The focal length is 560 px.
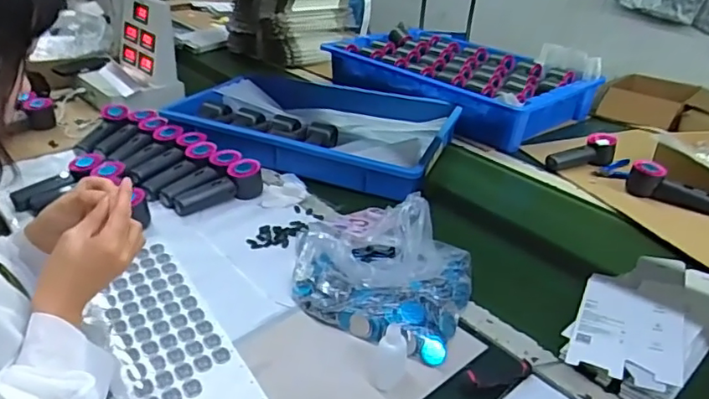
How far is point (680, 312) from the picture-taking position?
0.740 meters

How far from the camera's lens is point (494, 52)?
160.7 centimetres

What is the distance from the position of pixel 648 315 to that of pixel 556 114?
0.736 meters

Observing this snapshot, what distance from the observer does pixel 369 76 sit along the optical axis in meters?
1.470

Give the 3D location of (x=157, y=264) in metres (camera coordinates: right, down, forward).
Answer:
(-0.292, 0.096, 0.833)

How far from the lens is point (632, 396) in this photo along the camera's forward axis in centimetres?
64.0

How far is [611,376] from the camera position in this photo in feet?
2.082

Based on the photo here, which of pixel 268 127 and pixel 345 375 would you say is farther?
pixel 268 127

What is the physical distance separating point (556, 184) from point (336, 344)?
637 mm

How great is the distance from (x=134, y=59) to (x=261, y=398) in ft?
3.564

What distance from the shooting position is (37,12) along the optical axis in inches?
18.50

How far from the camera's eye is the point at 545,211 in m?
1.107

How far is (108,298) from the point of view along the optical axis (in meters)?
0.759

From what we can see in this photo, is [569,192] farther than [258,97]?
No

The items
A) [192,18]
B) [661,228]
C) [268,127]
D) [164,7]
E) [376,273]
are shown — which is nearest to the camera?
[376,273]

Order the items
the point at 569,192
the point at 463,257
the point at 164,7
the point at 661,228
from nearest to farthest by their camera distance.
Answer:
the point at 463,257, the point at 661,228, the point at 569,192, the point at 164,7

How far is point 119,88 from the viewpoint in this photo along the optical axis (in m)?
1.295

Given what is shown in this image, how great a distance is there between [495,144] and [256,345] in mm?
786

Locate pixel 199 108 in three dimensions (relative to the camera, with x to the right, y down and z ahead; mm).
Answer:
(-348, -204, 1260)

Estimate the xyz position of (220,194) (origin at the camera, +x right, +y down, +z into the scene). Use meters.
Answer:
(-0.233, -0.008, 0.980)

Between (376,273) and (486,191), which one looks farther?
(486,191)

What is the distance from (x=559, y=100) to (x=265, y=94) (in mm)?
699

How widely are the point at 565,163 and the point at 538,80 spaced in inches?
13.55
